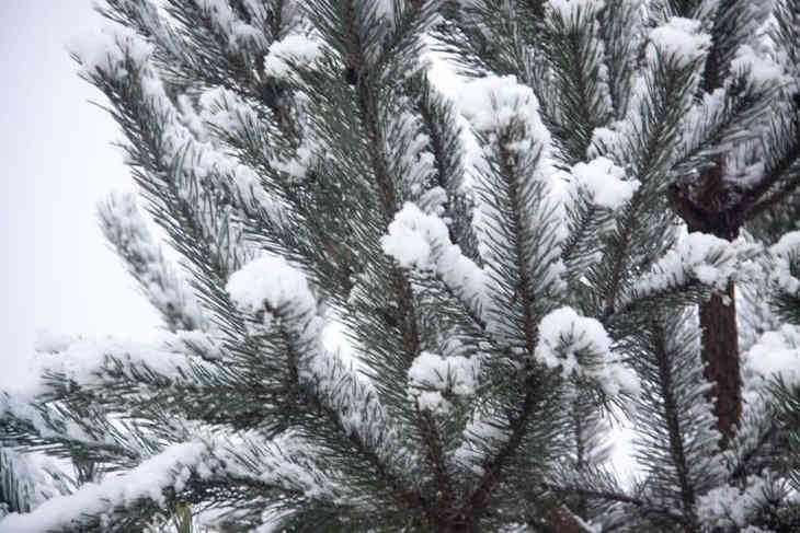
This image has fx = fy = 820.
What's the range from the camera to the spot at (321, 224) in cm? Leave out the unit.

94

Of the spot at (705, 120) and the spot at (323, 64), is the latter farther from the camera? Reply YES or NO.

NO

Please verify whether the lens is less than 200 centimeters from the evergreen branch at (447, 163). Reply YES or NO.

YES

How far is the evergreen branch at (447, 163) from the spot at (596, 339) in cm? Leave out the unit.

38

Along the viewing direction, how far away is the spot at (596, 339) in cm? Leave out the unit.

71

